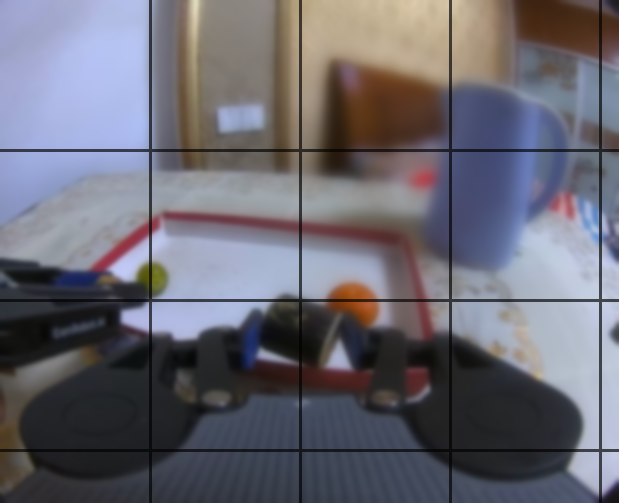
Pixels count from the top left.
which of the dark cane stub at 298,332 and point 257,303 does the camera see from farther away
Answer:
point 257,303
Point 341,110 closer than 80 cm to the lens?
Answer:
no
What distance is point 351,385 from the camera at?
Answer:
17.6 cm
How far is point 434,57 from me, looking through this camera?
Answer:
138.1 cm
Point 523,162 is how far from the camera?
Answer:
26.4 cm
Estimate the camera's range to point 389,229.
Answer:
40.9 cm
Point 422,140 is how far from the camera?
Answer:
141.4 cm
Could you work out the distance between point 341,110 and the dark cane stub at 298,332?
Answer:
120.6 cm
